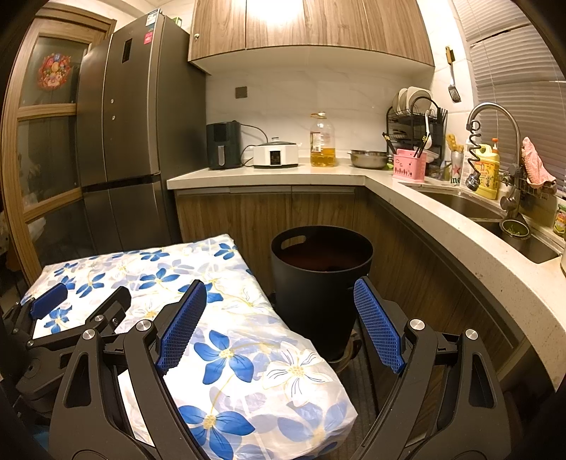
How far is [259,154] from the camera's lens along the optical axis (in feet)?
3.826

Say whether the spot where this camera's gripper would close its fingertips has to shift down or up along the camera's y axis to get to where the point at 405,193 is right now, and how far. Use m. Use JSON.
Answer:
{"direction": "up", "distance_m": 0.131}

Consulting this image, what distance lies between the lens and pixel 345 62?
1082 mm

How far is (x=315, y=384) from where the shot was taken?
0.740 ft

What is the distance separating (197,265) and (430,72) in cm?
163.1

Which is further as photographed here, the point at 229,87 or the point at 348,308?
the point at 229,87

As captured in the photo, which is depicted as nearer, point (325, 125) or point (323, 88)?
point (325, 125)

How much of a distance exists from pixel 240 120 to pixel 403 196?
1244mm

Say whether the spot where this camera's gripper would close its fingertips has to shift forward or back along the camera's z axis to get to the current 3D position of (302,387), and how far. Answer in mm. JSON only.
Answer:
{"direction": "forward", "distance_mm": 93}

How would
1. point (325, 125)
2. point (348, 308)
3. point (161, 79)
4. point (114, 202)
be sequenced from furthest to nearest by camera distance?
point (325, 125) > point (114, 202) > point (161, 79) > point (348, 308)

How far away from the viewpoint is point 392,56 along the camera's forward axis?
835 mm

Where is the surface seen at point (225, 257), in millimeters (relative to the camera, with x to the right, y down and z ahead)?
(-149, 88, 570)

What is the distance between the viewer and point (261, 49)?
90.1 centimetres

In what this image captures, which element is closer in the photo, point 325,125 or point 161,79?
point 161,79

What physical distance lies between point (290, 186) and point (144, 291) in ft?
2.441

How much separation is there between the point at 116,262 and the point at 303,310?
53.5 centimetres

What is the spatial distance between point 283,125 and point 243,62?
1.739ft

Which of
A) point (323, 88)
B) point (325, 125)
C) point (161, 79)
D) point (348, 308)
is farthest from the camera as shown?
point (323, 88)

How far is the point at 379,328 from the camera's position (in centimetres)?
8.8

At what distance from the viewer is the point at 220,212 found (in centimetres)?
103.5

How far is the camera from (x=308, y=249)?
56.8 cm

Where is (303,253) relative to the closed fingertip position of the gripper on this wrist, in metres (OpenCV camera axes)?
(0.059, 0.038, 0.438)

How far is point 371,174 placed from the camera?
3.002 feet

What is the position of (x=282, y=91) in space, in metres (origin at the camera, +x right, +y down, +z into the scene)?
(0.011, -0.918, 1.282)

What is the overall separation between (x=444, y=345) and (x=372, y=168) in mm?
1279

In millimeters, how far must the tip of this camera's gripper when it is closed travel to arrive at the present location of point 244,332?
237

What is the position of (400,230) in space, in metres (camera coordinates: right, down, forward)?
(0.369, 0.016, 0.587)
